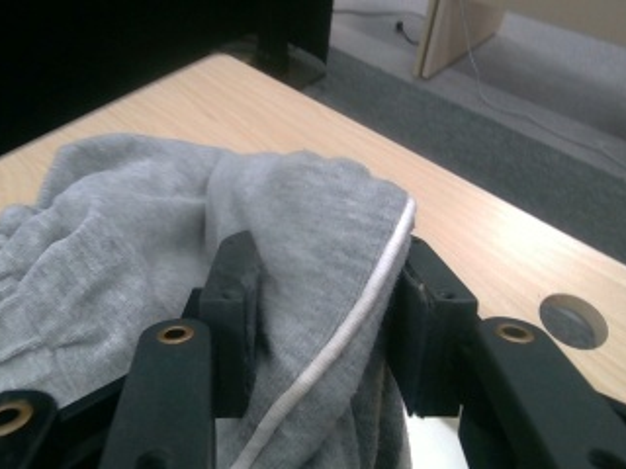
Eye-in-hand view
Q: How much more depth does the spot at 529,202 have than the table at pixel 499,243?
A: roughly 1.062 meters
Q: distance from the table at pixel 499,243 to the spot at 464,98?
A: roughly 1.591 meters
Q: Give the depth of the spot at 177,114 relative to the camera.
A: roughly 0.520 meters
